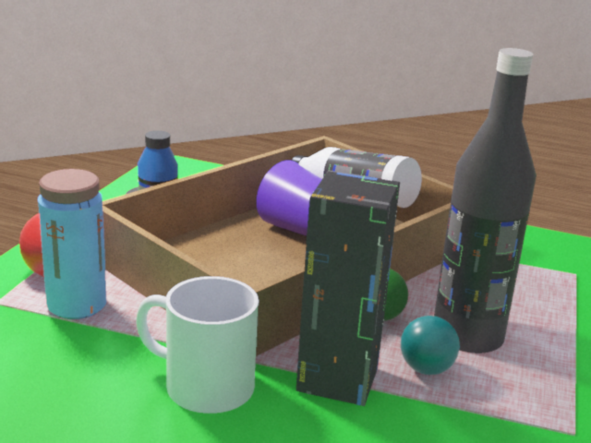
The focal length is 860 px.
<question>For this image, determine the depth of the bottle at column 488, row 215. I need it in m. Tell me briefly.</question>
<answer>It's 0.804 meters away.</answer>
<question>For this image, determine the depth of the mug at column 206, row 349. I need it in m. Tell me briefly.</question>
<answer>It's 0.734 meters away.</answer>
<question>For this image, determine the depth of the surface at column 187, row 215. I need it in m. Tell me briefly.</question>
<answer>It's 1.062 meters away.</answer>
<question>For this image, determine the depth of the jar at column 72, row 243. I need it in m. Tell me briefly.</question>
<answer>It's 0.840 meters away.</answer>
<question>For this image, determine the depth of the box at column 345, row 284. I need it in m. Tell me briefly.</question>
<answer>It's 0.734 meters away.</answer>
